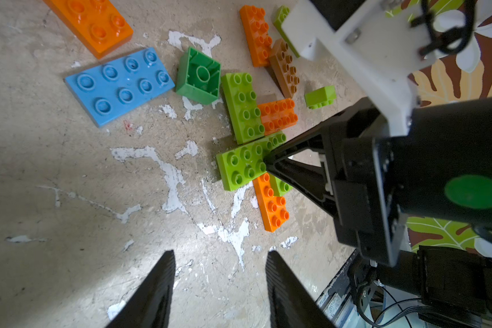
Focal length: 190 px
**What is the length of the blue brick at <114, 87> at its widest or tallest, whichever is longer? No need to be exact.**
63 mm

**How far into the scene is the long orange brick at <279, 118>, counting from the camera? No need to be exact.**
219 mm

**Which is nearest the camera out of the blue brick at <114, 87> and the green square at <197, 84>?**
The blue brick

